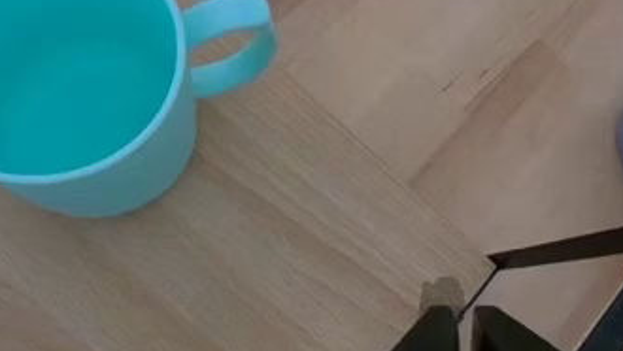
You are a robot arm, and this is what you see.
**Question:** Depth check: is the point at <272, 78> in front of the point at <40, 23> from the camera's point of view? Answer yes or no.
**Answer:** no

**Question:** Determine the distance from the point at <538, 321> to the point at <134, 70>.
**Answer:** 25 centimetres

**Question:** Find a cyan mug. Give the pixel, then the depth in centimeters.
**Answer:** <36, 59>, 28 centimetres

